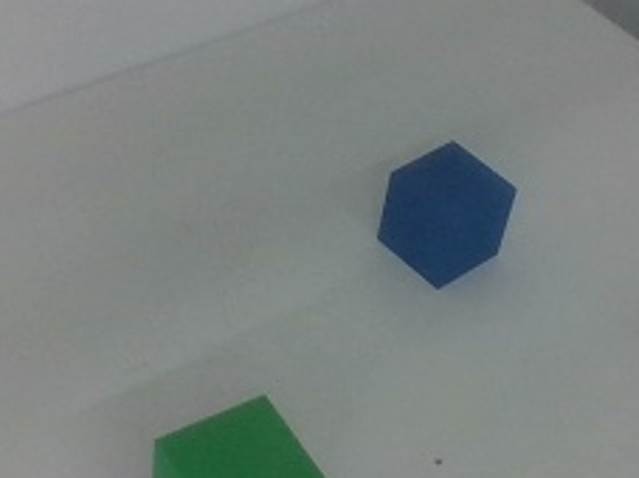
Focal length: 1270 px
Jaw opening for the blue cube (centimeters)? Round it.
7 centimetres
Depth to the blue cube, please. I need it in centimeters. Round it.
67 centimetres
